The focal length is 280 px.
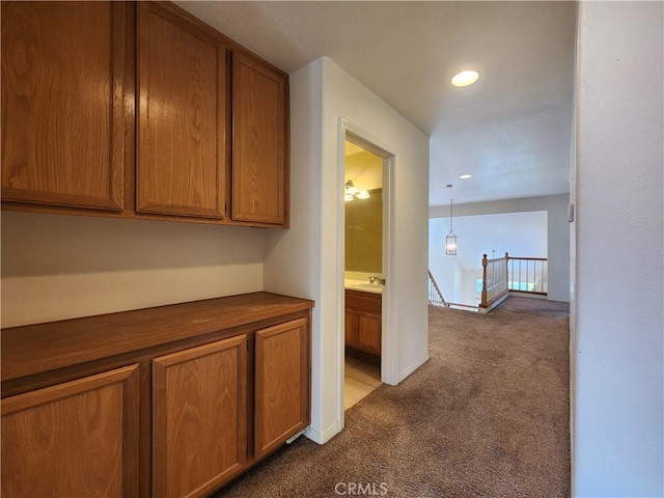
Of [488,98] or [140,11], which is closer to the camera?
[140,11]

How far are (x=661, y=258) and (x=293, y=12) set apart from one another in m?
1.81

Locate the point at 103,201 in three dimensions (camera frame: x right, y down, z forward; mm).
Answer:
(-966, -199, 1169)

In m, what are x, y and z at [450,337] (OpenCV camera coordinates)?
(1.64, 1.22, 3.82)

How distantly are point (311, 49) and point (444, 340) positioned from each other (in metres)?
3.54

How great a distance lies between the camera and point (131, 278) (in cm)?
150

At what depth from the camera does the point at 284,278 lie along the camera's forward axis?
77.0 inches

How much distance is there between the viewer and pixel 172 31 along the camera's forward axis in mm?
1373

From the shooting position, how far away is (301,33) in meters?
1.53

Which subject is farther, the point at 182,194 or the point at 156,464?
the point at 182,194

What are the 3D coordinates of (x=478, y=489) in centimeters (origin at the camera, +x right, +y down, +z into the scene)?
(76, 124, 143)

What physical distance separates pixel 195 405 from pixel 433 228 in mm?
9626

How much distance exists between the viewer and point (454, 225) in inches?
367

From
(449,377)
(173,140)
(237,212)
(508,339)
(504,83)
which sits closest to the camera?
(173,140)

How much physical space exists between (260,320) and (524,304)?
253 inches

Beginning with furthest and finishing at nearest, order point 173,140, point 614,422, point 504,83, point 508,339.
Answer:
point 508,339 > point 504,83 > point 173,140 > point 614,422

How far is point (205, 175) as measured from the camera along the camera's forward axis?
1505 mm

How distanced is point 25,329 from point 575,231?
2283 mm

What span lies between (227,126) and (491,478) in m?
2.44

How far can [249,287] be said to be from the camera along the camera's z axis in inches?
80.7

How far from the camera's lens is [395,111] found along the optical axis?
7.87ft

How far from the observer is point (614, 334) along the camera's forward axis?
3.09ft
